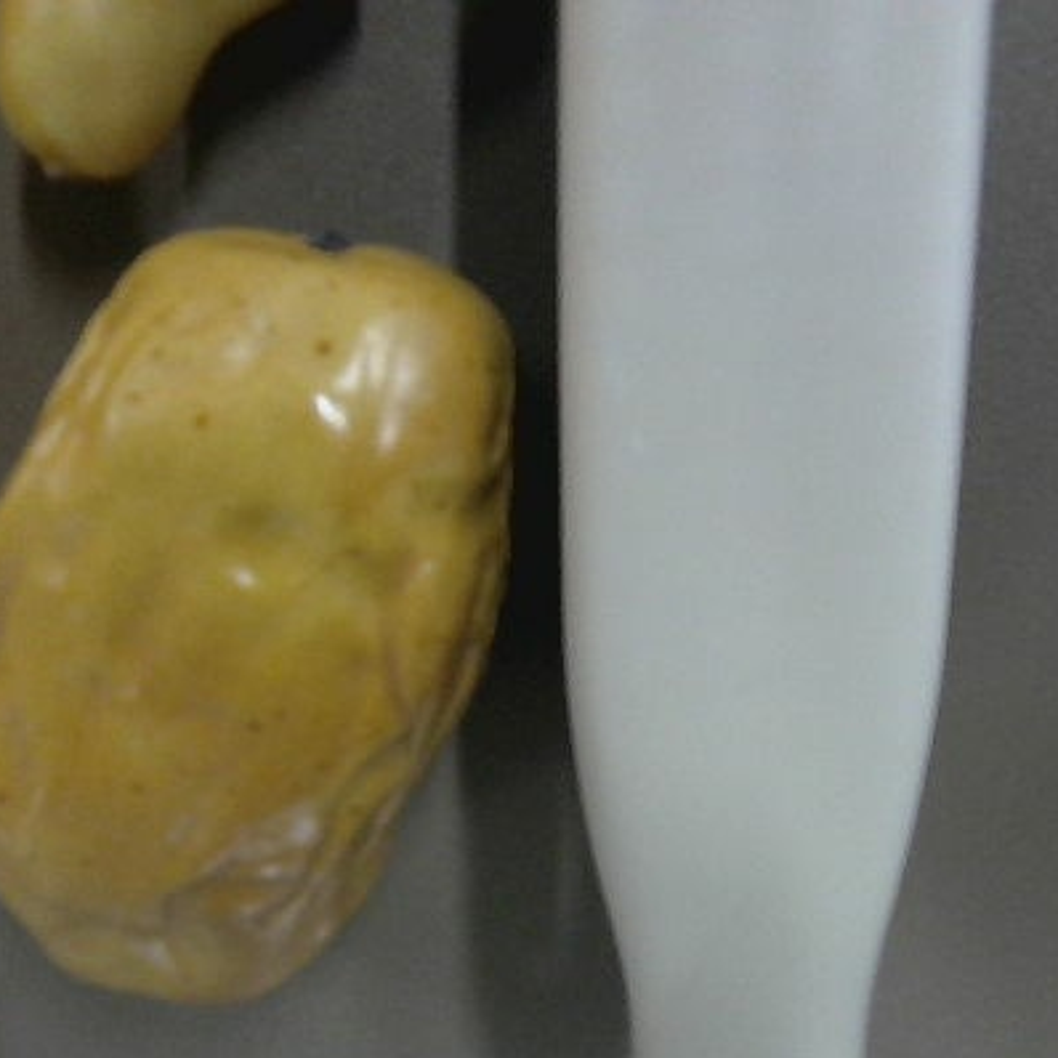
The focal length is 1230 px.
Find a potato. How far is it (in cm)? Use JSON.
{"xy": [224, 610], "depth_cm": 12.1}
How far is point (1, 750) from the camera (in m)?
0.125
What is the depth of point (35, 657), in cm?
12.2
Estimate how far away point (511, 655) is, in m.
0.175
